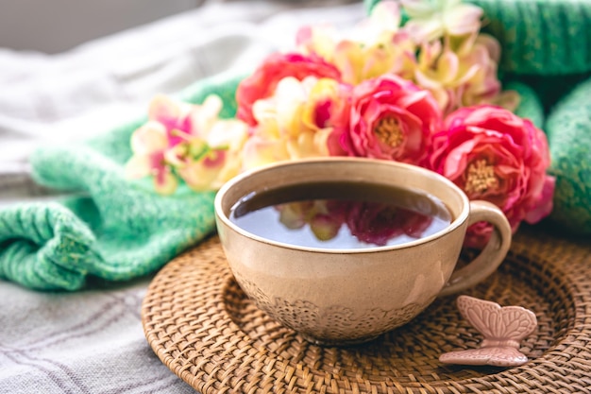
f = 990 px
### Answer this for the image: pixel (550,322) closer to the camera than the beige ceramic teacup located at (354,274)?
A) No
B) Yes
A

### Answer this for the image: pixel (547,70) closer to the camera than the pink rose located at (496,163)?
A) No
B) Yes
A

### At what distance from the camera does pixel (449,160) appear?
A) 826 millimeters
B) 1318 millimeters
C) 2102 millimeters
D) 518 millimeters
D

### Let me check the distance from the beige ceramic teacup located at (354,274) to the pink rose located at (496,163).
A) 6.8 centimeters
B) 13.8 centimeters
B

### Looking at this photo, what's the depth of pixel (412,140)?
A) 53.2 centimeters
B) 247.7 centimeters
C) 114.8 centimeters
A

